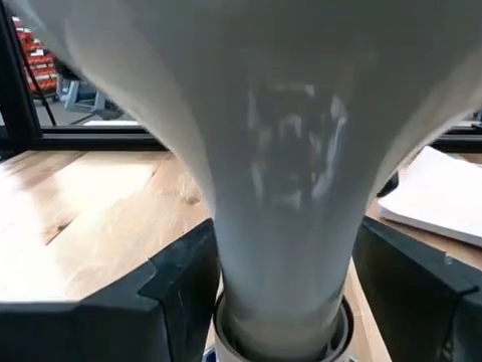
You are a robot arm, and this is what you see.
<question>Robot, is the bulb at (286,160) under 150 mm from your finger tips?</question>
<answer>yep</answer>
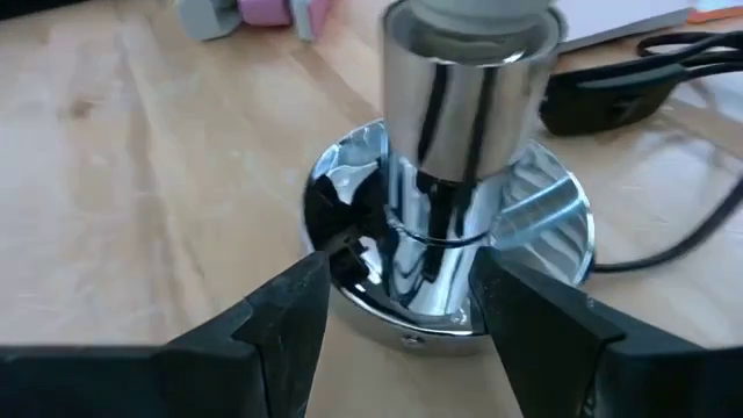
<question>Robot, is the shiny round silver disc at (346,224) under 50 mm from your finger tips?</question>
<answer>yep</answer>
